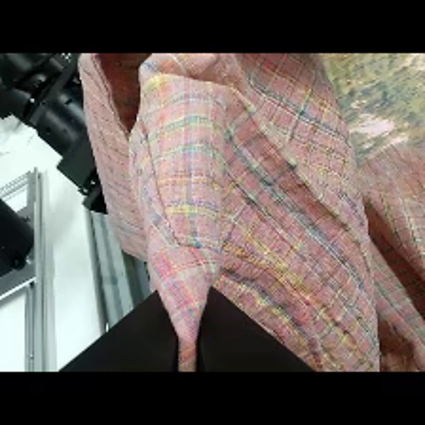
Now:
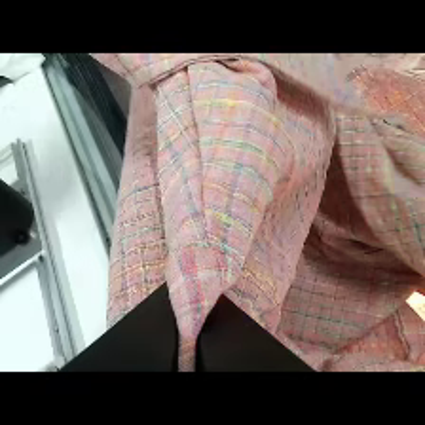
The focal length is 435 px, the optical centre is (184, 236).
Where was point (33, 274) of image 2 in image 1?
[21, 299]
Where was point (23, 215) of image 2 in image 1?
[23, 241]
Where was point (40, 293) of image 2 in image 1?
[24, 319]
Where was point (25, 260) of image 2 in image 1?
[17, 285]
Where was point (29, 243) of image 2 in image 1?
[24, 269]
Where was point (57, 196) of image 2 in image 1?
[60, 227]
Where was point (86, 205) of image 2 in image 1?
[83, 239]
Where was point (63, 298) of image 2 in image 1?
[44, 327]
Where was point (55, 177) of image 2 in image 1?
[62, 209]
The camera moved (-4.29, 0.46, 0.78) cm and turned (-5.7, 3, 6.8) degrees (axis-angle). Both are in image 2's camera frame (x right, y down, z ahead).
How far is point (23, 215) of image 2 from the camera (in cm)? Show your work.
In image 1: (23, 241)
Lens distortion: small
With the camera's turn undone = (23, 241) rotated by (5.7, -3, -6.8) degrees = (-5, 218)
Parallax in x = -5 − 23 = -28 px
Pixels from centre = -5 − 184 = -189 px
Depth = (focal length × move right − pixels from centre × move ahead) / parallax = (435 × (-4.29) − (-189) × 0.78) / (-28) = (-1866.15 − (-147.42)) / (-28) = -1718.73 / (-28) = 61.4 cm
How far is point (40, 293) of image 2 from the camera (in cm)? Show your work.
In image 1: (24, 319)
Lens distortion: small
With the camera's turn undone = (24, 319) rotated by (5.7, -3, -6.8) degrees = (9, 296)
Parallax in x = 9 − 40 = -31 px
Pixels from centre = 9 − 184 = -175 px
Depth = (focal length × move right − pixels from centre × move ahead) / parallax = (435 × (-4.29) − (-175) × 0.78) / (-31) = (-1866.15 − (-136.5)) / (-31) = -1729.65 / (-31) = 55.8 cm
